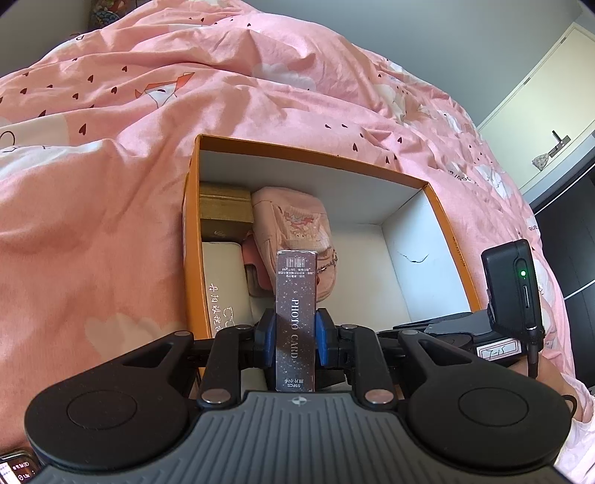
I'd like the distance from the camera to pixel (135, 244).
24cm
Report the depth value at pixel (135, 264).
23cm
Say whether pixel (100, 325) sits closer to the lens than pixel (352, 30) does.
Yep
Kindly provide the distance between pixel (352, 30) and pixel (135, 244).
197cm
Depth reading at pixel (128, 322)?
21cm
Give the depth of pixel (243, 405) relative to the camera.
6cm
